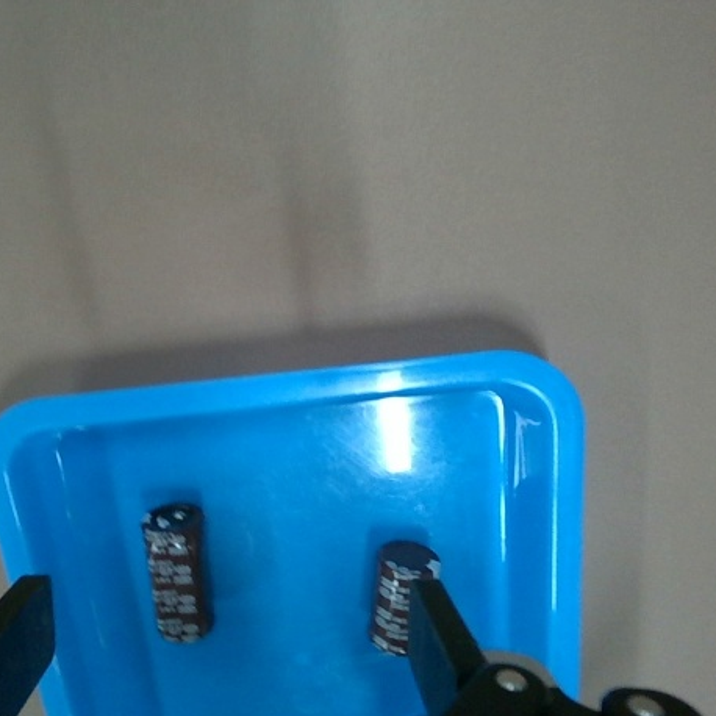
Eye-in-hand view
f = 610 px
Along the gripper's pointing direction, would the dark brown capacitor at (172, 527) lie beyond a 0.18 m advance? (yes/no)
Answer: No
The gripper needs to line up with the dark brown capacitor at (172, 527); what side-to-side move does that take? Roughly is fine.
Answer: Left: 0.03 m
